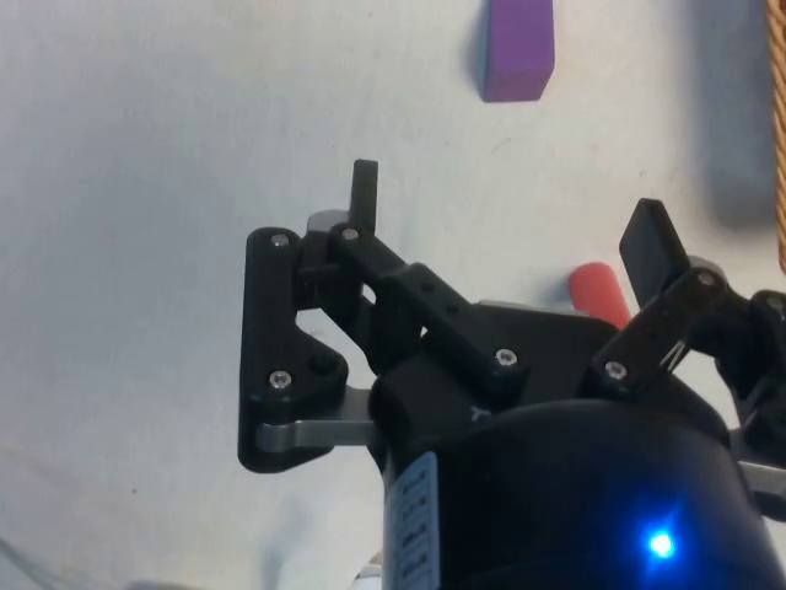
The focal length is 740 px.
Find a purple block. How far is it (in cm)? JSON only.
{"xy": [520, 52], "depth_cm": 34.4}
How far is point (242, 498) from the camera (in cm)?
58.0
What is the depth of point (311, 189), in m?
0.41
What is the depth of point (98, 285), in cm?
45.2
